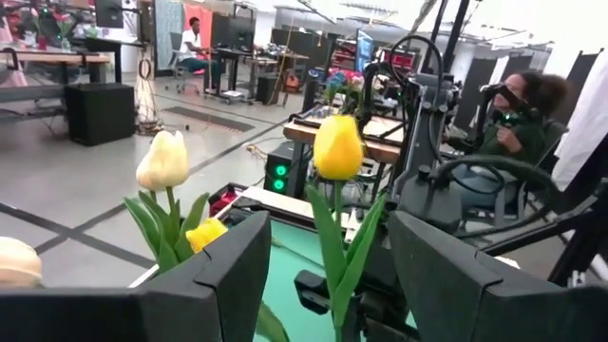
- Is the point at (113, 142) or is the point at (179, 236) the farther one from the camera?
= point at (113, 142)
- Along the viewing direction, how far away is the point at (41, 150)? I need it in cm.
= 287
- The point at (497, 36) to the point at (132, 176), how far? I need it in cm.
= 514
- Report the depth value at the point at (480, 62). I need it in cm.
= 468
